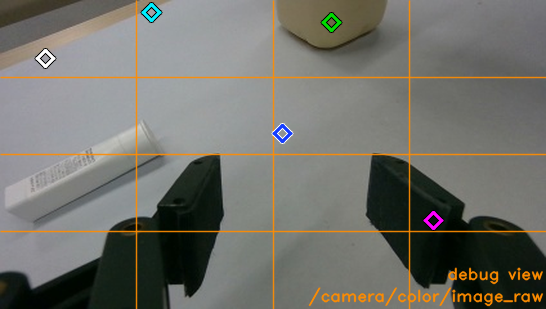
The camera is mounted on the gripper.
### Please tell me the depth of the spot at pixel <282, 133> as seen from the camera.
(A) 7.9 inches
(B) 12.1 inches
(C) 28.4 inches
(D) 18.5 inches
A

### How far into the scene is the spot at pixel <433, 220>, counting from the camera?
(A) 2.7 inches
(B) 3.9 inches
A

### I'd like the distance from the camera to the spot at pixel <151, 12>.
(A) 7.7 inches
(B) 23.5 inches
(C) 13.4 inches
C

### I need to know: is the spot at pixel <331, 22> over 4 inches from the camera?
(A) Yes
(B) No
A

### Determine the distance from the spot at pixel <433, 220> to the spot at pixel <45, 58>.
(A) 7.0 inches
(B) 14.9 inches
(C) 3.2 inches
B

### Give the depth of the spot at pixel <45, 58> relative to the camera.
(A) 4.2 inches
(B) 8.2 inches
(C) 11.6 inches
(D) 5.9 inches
C

